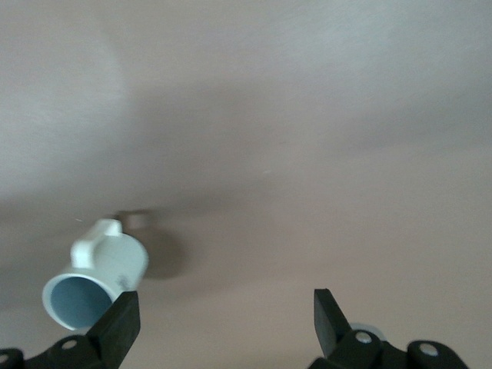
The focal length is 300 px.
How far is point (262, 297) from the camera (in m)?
0.435
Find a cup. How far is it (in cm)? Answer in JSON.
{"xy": [110, 261], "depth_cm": 33.4}
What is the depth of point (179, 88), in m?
0.332
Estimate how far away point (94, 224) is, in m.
0.402
